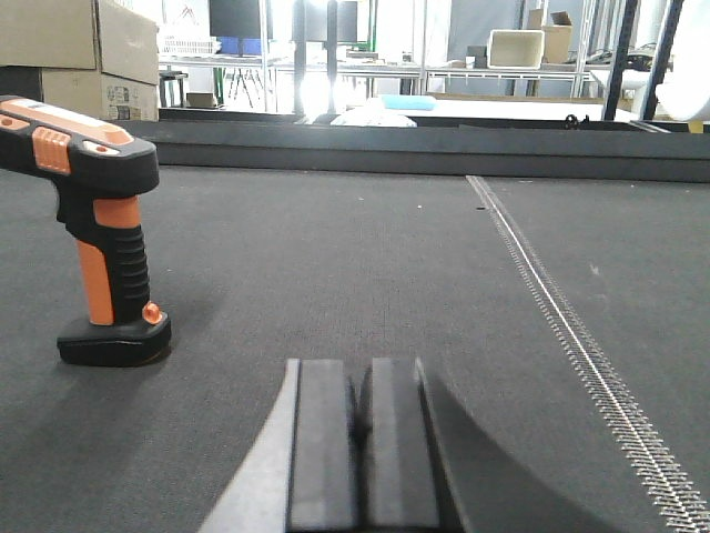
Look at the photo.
How far are the scanner gun @ (109, 244) and the spot at pixel (251, 162) from each other, in millimetres? No need to be exact. Write numbers in words.
Answer: Six hundred forty-three millimetres.
Determine whether the spot at pixel (40, 221) is positioned farther from the camera than the spot at pixel (544, 311).
Answer: Yep.
Tell me how far into the scene the spot at pixel (606, 361) sits, measured from the camera. Measure in millimetres. No need to be exact. Write numbers in words.
Answer: Four hundred twenty-two millimetres.
